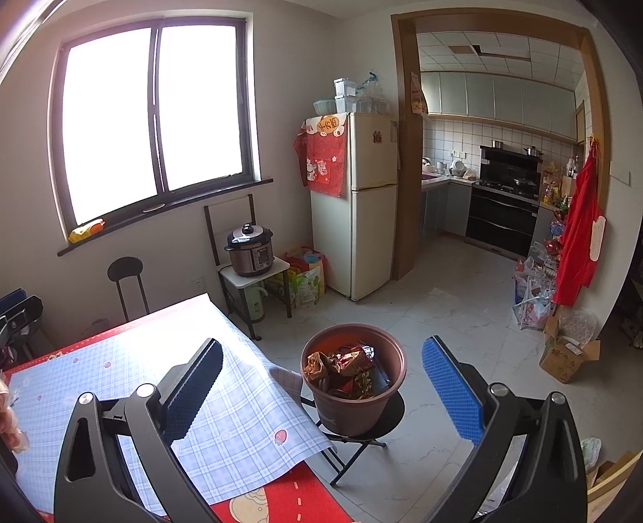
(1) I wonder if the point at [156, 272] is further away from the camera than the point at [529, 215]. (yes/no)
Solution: No
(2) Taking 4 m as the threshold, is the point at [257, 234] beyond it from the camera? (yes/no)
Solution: No
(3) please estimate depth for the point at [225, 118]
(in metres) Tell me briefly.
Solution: About 1.49 m from the camera.
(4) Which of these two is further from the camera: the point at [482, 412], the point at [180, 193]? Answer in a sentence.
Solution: The point at [180, 193] is further.
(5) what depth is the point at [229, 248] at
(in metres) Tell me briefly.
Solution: 1.42 m or so.
